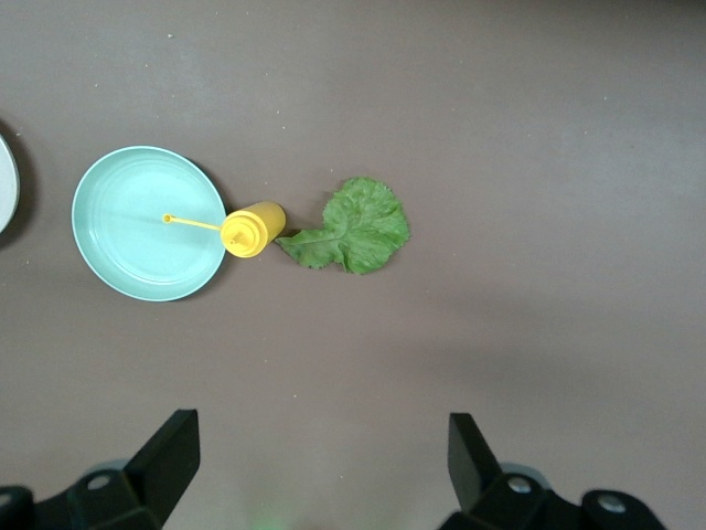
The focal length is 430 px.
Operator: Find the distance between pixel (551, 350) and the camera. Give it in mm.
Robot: The camera is separated from pixel (551, 350) by 597mm.
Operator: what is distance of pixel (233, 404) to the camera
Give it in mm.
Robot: Pixel (233, 404) lies at roughly 620mm from the camera.
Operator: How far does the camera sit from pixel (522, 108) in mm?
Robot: Measured from the camera, pixel (522, 108) is 530mm away.
